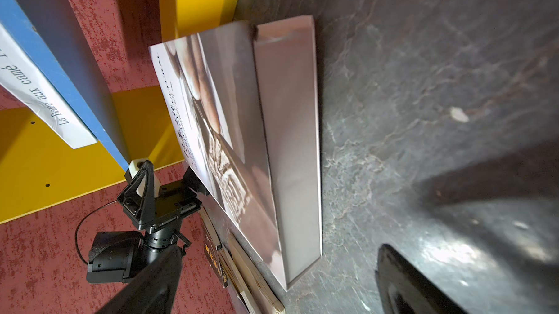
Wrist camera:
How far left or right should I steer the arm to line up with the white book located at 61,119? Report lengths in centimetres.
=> Just about 21.9 centimetres to the left.
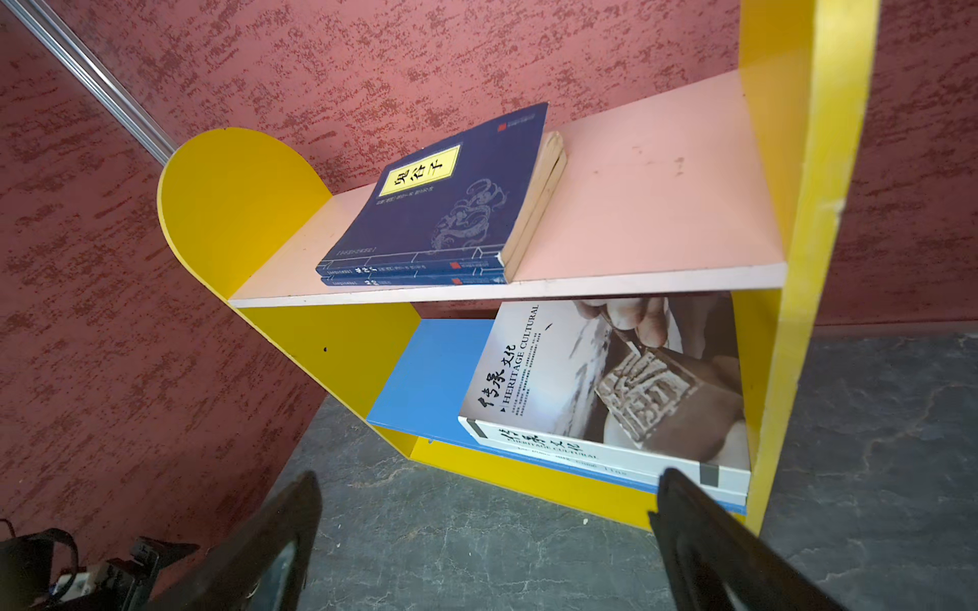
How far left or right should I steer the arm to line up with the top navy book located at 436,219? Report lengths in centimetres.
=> Just about 3.6 centimetres to the left.
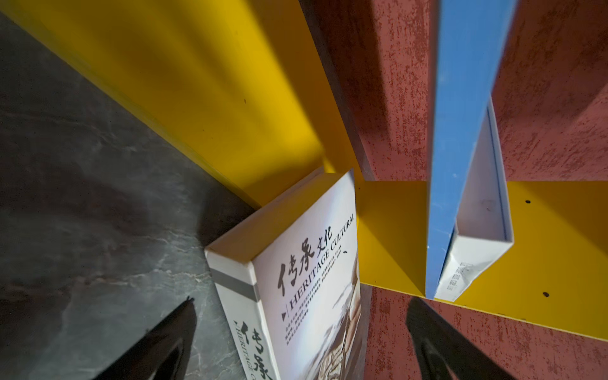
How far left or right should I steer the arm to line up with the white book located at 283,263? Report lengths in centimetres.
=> Just about 1.2 centimetres to the left.
